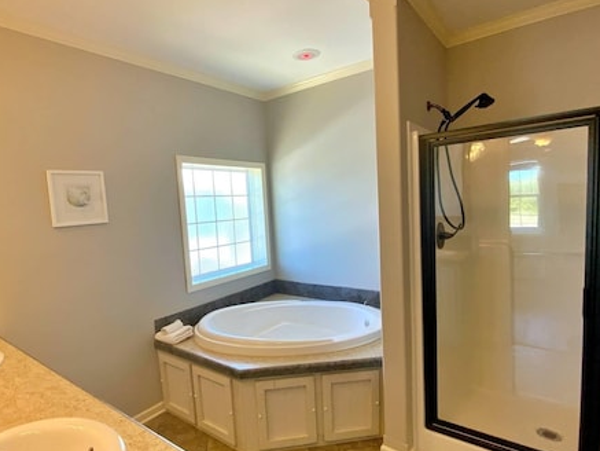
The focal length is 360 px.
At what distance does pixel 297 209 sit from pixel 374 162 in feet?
2.71

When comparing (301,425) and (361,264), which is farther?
(361,264)

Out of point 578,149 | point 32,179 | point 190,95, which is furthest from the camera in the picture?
point 190,95

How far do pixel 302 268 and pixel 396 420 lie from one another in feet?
5.45

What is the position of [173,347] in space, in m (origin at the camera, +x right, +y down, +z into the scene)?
(-0.88, 0.84, 2.37)

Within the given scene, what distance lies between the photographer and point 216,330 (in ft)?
8.40

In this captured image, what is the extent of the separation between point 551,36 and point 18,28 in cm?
302

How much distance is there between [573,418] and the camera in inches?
83.7

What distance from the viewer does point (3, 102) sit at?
1.77 m

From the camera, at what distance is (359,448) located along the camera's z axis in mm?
2164

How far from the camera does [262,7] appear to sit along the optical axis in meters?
2.00

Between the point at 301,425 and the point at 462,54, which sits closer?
the point at 301,425

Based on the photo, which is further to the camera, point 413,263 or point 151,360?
point 151,360

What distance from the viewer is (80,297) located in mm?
2071

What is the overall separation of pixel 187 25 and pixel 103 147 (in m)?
0.91

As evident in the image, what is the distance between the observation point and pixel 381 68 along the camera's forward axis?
1.88 meters

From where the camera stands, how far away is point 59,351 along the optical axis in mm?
1968

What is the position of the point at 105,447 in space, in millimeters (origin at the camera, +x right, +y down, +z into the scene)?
(-529, 599, 902)

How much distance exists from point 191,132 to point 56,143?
1024 mm

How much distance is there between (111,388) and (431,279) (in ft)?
6.90

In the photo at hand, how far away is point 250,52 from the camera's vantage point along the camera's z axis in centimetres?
257

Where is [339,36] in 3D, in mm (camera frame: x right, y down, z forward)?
(238, -1225, 2443)

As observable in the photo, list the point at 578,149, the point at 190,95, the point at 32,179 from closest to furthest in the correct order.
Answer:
the point at 32,179 → the point at 578,149 → the point at 190,95
